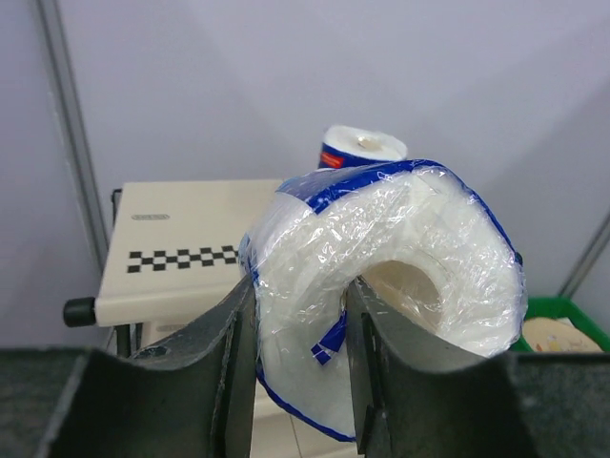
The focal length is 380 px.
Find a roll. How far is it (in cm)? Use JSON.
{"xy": [348, 147], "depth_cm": 42.8}
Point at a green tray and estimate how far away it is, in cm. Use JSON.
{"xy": [549, 307], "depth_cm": 100.8}
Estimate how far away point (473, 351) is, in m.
0.14
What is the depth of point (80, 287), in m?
0.74
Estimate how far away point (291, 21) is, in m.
0.62
